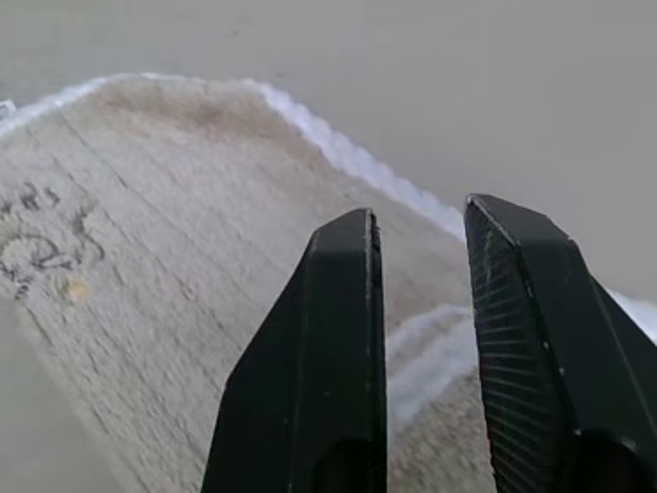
How much distance separates the camera from point x=547, y=477, in cm? Reply in plain English. Answer: The camera is separated from point x=547, y=477 by 6.4 cm.
Point x=547, y=477 to point x=160, y=311, how far, in cm? Reply in plain English. Answer: The Euclidean distance from point x=547, y=477 to point x=160, y=311 measures 13.1 cm.
Compare the depth of point x=160, y=311 and point x=318, y=142. Which is farther? Reply in plain English. Answer: Of the pair point x=160, y=311 and point x=318, y=142, the one farther out is point x=318, y=142.
Looking at this photo, what's the depth of point x=428, y=86, in cm? Reply in plain English. Answer: From where the picture was taken, point x=428, y=86 is about 24.8 cm away.
How far off is point x=63, y=405 from whoever took this picture, in cm? Reply in plain English. Answer: By my estimate, point x=63, y=405 is 16.8 cm from the camera.
I want the one farther from the camera, point x=329, y=187 or point x=457, y=96. Reply in plain English. Answer: Between point x=329, y=187 and point x=457, y=96, the one lying at greater depth is point x=457, y=96.
